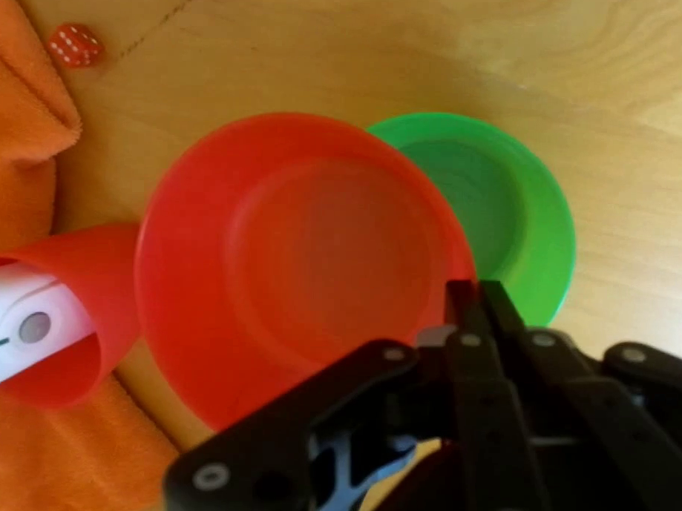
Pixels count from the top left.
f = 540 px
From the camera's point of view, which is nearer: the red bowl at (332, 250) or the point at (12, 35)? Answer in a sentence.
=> Of the red bowl at (332, 250) and the point at (12, 35), nearest the camera position is the red bowl at (332, 250).
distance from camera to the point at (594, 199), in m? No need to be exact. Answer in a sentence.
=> Along the camera's viewing axis, the point at (594, 199) is 0.25 metres out.
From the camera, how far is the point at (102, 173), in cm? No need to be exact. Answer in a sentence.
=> The camera sees the point at (102, 173) at a depth of 31 centimetres.
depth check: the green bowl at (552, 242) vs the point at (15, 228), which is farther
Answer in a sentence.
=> Out of the green bowl at (552, 242) and the point at (15, 228), the one further from the camera is the point at (15, 228).
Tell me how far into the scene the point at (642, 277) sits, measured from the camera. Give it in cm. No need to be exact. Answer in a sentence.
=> Relative to the camera, the point at (642, 277) sits at a depth of 26 centimetres.
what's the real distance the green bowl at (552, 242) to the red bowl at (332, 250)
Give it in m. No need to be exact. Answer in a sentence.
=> As the crow flies, the green bowl at (552, 242) to the red bowl at (332, 250) is 0.10 metres.
